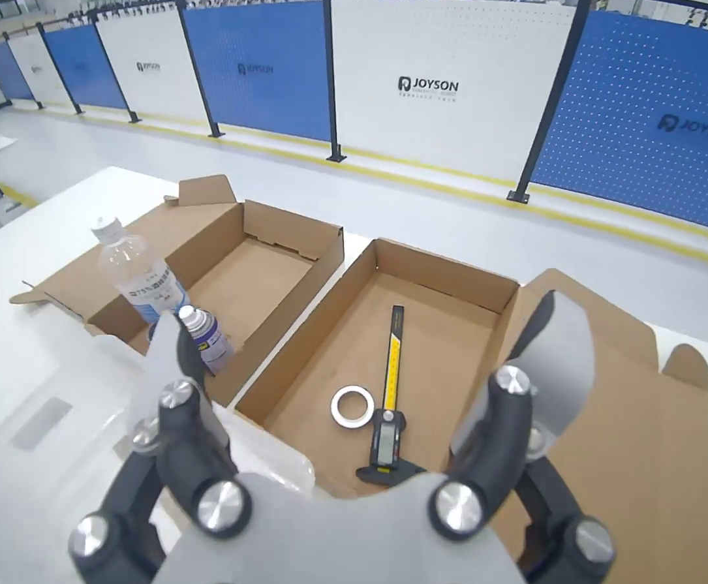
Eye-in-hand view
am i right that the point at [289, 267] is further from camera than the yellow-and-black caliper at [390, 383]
yep
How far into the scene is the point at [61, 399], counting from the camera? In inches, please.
12.1
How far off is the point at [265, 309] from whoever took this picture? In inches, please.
18.7
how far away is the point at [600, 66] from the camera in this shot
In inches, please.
61.5
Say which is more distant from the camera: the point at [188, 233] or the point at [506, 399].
point at [188, 233]
